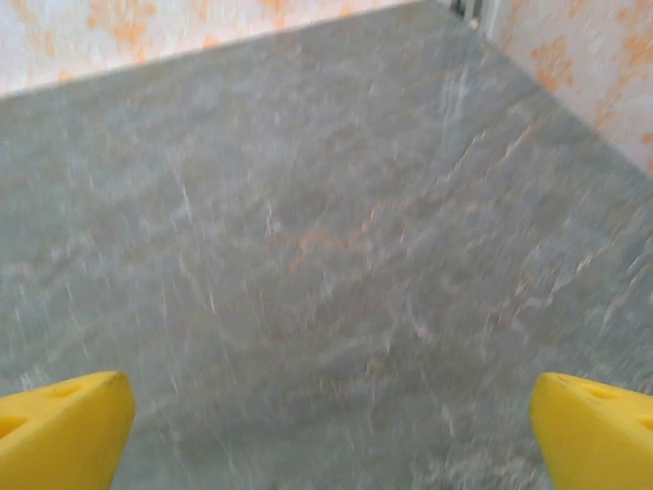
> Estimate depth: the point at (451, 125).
About 281 millimeters from the camera.
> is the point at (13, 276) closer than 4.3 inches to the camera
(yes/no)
No
